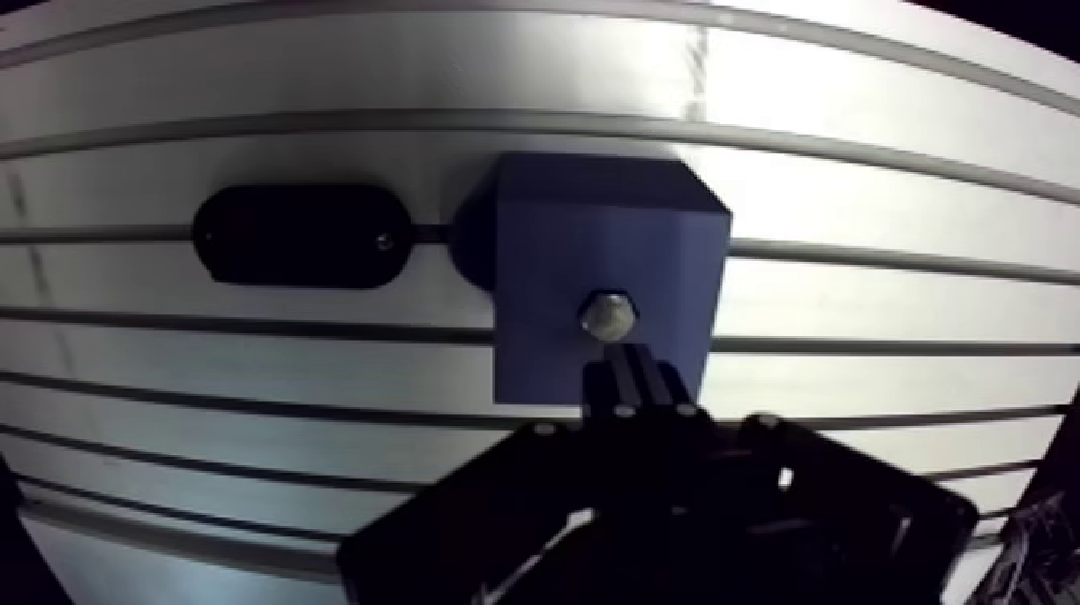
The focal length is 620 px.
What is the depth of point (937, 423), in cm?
31.2
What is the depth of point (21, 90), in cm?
22.7
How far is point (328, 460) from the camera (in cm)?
32.5
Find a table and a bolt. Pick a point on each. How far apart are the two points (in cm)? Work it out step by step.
Table: at (900, 184), depth ≈ 24.5 cm
Bolt: at (608, 317), depth ≈ 19.9 cm
Offset in the image plane ≈ 16.3 cm
Depth offset = 24.5 - 19.9 = 4.6 cm
Straight-line distance = √(offset in the image plane² + depth offset²) = √(16.3² + 4.6²) = 16.9 cm
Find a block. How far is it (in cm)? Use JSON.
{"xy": [643, 234], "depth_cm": 18.9}
